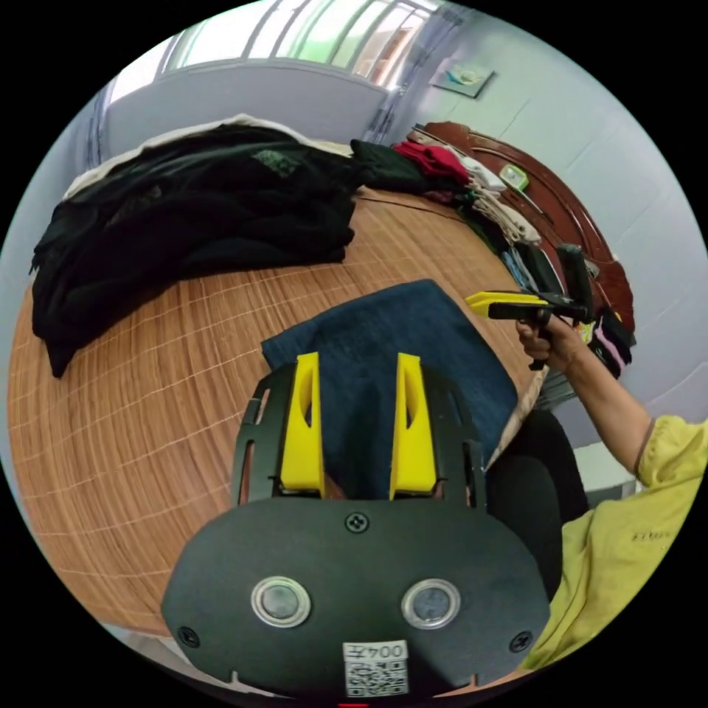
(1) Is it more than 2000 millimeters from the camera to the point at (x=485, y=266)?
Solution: Nope
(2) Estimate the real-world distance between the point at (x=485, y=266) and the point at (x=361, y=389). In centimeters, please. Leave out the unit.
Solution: 97.1
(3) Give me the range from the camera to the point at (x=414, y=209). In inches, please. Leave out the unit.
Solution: 32.6
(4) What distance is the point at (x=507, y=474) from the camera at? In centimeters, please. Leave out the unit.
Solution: 32.8
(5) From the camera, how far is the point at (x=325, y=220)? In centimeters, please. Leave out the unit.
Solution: 40.1
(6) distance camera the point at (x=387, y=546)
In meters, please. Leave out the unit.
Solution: 0.041
